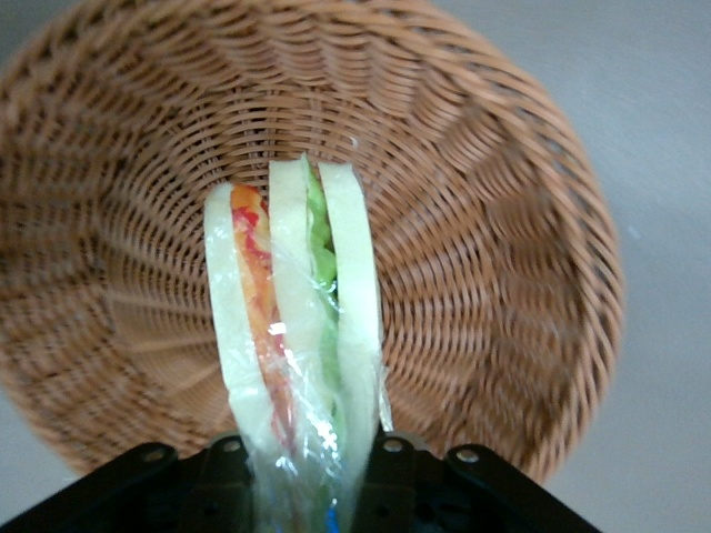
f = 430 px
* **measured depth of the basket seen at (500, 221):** 19.7 cm.
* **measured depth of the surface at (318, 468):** 10.9 cm.
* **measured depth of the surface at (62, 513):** 9.0 cm.
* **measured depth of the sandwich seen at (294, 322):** 11.7 cm.
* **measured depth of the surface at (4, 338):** 21.0 cm.
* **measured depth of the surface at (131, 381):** 25.8 cm.
